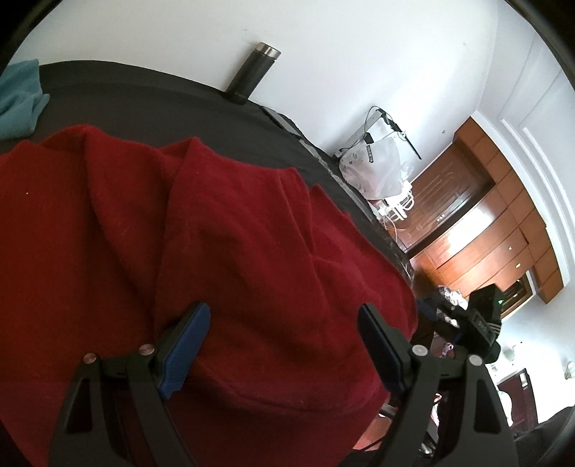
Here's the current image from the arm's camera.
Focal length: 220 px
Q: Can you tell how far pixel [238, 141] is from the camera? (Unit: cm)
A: approximately 33 cm
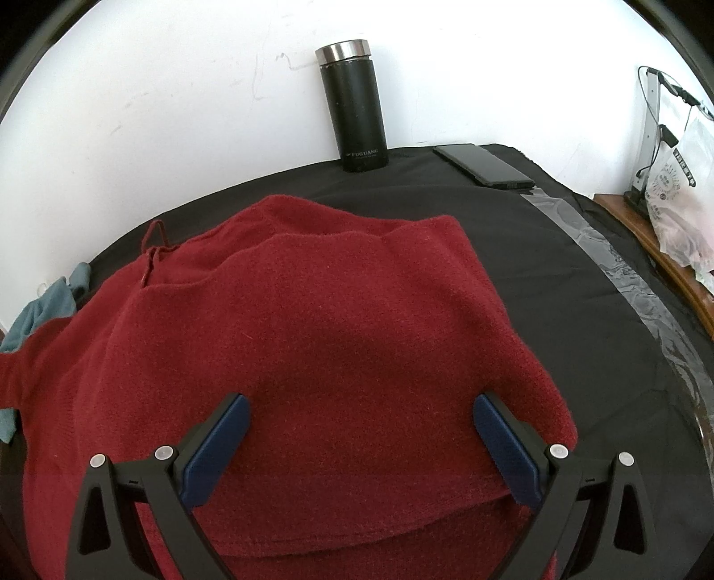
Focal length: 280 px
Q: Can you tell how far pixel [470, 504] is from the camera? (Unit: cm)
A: approximately 8 cm
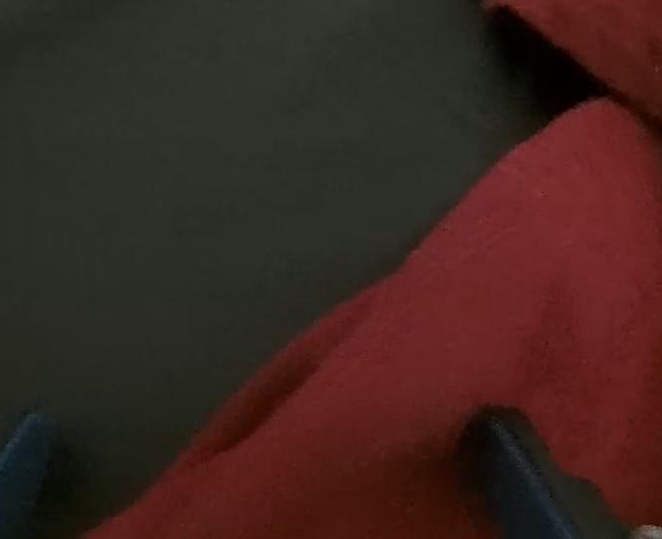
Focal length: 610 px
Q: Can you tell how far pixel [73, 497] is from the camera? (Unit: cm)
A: approximately 10 cm
